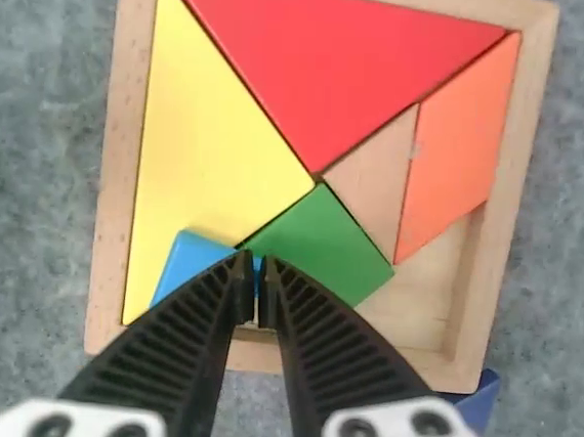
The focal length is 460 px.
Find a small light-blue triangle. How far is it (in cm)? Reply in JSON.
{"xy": [186, 260], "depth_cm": 12.7}
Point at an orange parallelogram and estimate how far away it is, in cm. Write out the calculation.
Position in the image: (455, 153)
Edge pixels: (415, 140), (498, 156)
Apparent size = √((498 - 415)² + (156 - 140)²) = 85 px
Physical size ≈ 2.7 cm
Distance from the camera = focal length × physical size / apparent size = 460 × 2.7 / 85 = 14.6 cm
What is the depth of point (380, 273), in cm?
14.1
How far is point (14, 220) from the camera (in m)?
0.138
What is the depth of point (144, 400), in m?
0.078
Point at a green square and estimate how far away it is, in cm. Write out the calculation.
Position in the image: (322, 239)
Edge pixels: (282, 213), (355, 304)
Apparent size = √((355 - 282)² + (304 - 213)²) = 117 px
Physical size ≈ 3.6 cm
Distance from the camera = focal length × physical size / apparent size = 460 × 3.6 / 117 = 14.2 cm
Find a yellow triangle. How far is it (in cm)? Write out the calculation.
Position in the image: (199, 163)
Edge pixels: (142, 151), (306, 169)
Apparent size = √((306 - 142)² + (169 - 151)²) = 165 px
Physical size ≈ 4.7 cm
Distance from the camera = focal length × physical size / apparent size = 460 × 4.7 / 165 = 13.1 cm
